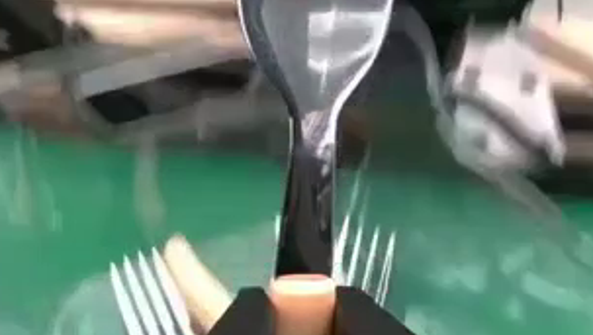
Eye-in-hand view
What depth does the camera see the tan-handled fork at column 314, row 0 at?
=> Roughly 107mm.
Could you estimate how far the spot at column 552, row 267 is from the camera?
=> Roughly 302mm.
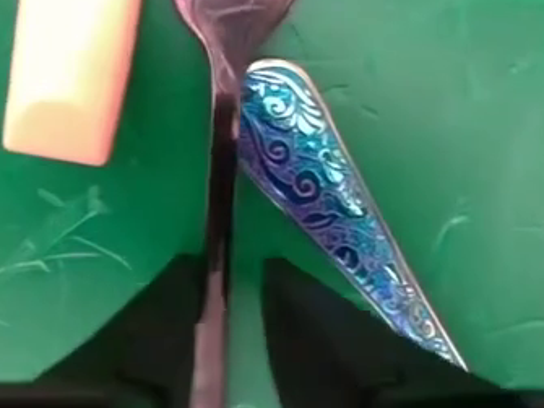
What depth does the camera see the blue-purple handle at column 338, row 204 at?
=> Roughly 99mm.
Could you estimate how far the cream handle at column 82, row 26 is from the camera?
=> Roughly 77mm.
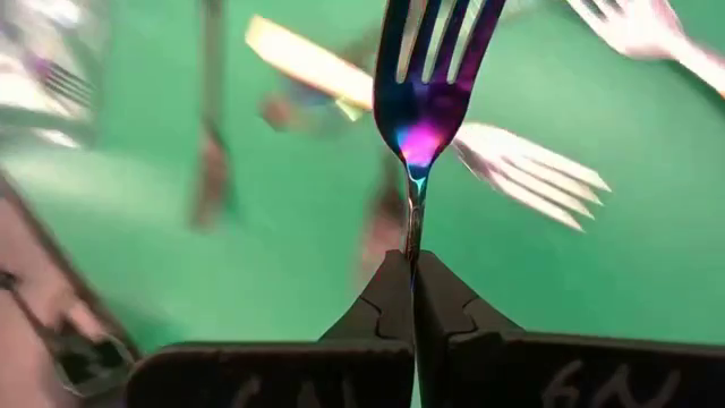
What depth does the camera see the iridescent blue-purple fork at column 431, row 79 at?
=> Roughly 100mm.
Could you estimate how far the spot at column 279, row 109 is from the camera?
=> Roughly 245mm.
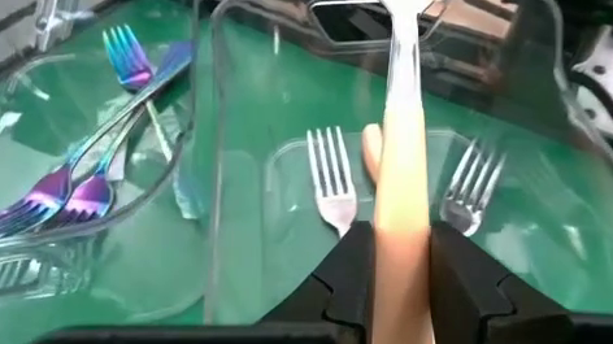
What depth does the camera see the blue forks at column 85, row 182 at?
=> Roughly 268mm.
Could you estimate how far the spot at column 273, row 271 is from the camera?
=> Roughly 235mm.
